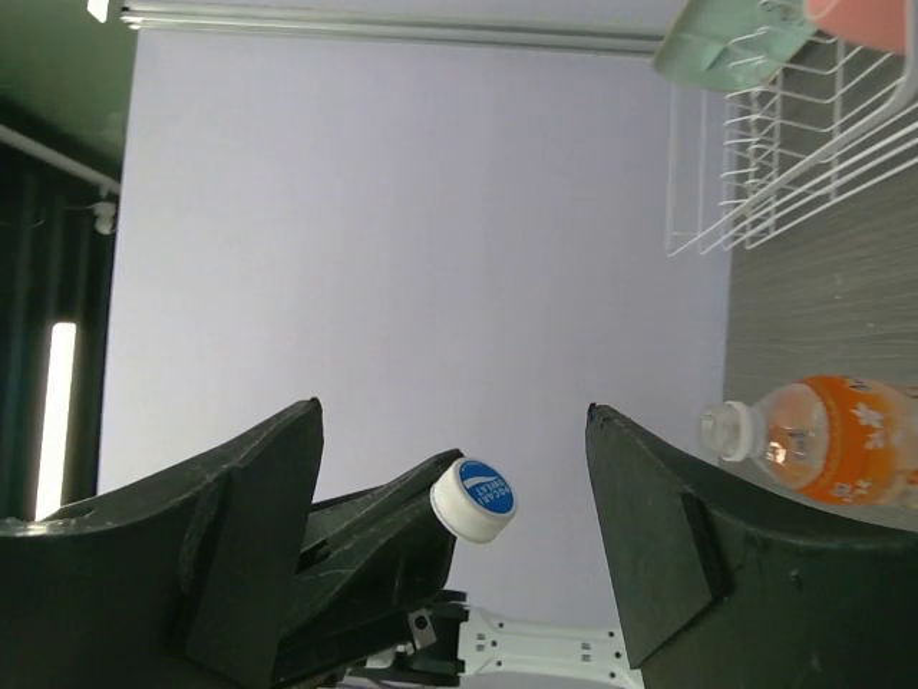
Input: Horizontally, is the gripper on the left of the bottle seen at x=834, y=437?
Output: yes
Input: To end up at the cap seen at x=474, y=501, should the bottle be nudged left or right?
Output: left
